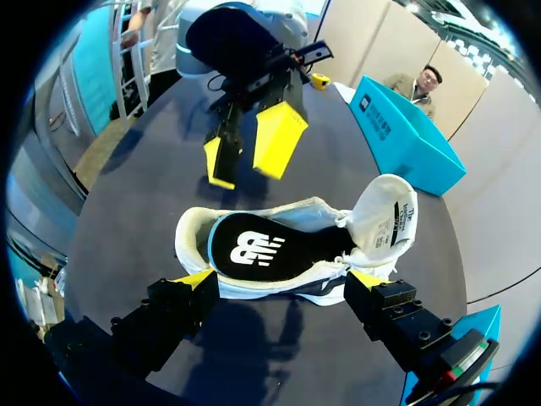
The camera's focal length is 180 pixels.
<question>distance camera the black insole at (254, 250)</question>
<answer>about 15.1 centimetres</answer>
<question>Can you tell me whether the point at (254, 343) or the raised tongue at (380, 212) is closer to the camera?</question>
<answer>the raised tongue at (380, 212)</answer>
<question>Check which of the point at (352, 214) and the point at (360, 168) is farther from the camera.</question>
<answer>the point at (360, 168)</answer>
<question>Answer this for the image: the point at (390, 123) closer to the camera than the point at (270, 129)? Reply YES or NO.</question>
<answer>NO</answer>
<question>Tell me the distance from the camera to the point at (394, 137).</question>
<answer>about 33.0 centimetres</answer>
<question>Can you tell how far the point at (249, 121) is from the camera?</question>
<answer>about 37.0 centimetres</answer>
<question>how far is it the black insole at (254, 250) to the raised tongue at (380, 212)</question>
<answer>about 11.0 centimetres</answer>
